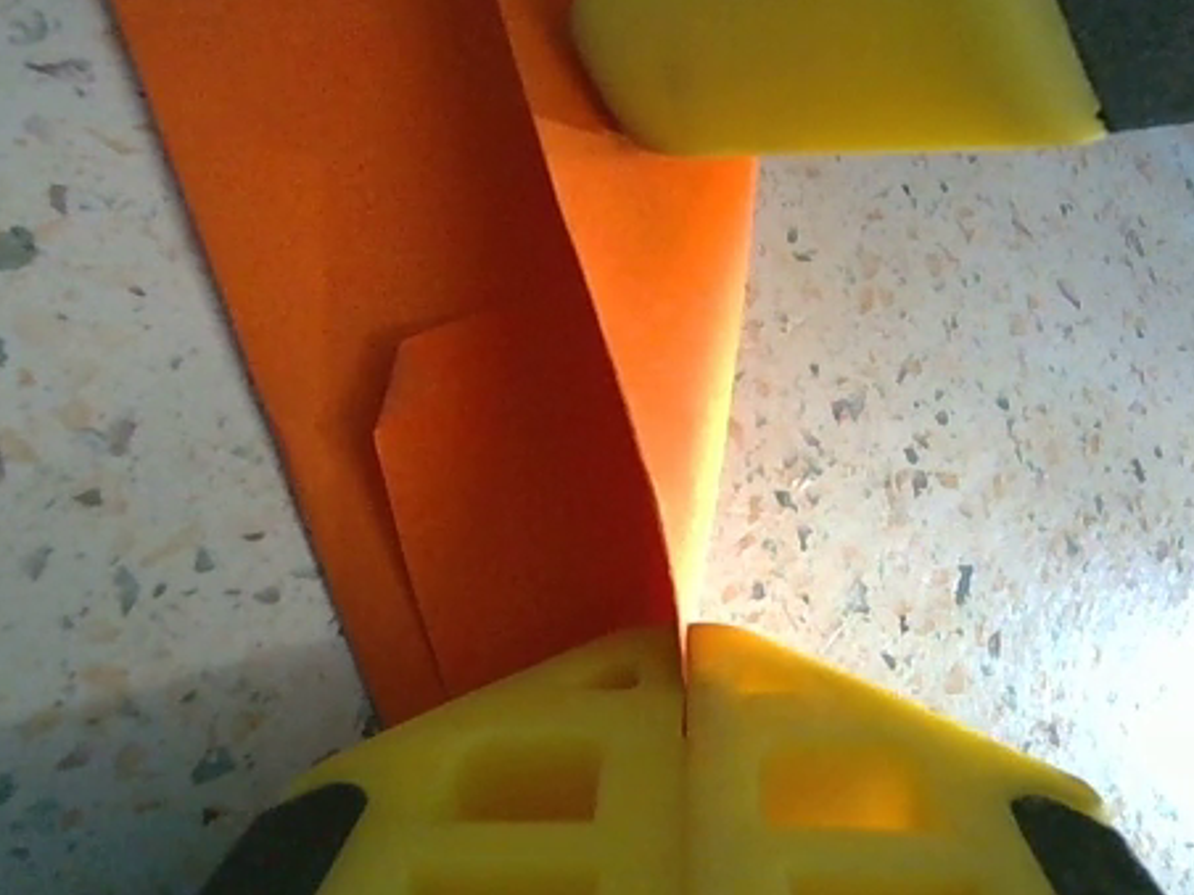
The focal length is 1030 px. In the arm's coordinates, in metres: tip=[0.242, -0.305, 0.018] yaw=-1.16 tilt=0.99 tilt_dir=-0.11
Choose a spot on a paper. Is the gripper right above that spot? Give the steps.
Paper: pixel (328, 72)
Where the gripper would land: (630, 683)
Gap right in the image: about -0.037 m
Gap up in the image: about 0.053 m
Image right, in the arm's axes = (cos(yaw), sin(yaw)) = (cos(-1.16), sin(-1.16)) = (0.399, -0.917)
Image up, in the arm's axes = (-sin(yaw), cos(yaw)) = (0.917, 0.399)
Move = gap right * image right + gap up * image up = -0.037 * (0.399, -0.917) + 0.053 * (0.917, 0.399) = (0.034, 0.055) m
Target = tip + move = (0.242, -0.305) + (0.034, 0.055) = (0.276, -0.250) m
Length of the move = sqrt(0.034^2 + 0.055^2) = 0.065 m
Lined up (within 0.02 m)? 0.065 >= 0.02, so no
